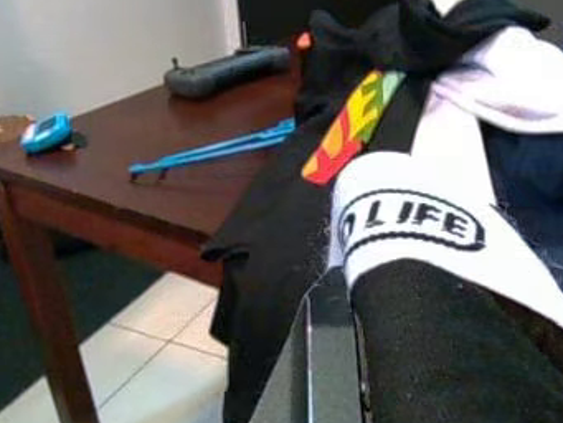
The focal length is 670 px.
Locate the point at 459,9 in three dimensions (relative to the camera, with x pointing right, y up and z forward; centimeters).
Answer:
(15.2, 17.3, 56.5)

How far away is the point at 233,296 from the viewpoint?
0.538m

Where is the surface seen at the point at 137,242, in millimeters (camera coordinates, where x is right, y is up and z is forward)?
(-143, -30, 677)

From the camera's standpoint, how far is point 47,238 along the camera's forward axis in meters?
0.863

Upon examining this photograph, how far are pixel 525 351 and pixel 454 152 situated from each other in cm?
40.8

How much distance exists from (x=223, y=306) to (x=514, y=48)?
30.5 cm

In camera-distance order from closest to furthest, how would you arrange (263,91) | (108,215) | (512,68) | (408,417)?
(408,417) < (512,68) < (108,215) < (263,91)

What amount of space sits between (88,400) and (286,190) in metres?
0.609

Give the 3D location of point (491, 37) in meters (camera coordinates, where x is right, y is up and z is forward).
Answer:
(0.164, 0.137, 0.519)

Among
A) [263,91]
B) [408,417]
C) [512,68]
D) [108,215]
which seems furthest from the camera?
[263,91]

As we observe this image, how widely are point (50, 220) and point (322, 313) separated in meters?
0.725

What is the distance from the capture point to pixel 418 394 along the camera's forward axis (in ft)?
0.252

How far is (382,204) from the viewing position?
0.431 feet

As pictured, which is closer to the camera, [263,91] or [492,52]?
[492,52]

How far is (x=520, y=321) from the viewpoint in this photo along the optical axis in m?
0.104

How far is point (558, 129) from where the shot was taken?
18.21 inches

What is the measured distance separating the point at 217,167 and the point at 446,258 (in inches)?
25.30

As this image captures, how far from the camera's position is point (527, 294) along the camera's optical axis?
0.351 feet

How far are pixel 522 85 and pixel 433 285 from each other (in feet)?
1.396

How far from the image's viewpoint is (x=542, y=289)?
0.365 feet

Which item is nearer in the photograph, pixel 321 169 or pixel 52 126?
pixel 321 169

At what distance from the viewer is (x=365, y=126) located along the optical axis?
54.2 centimetres

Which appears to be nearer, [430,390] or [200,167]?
[430,390]
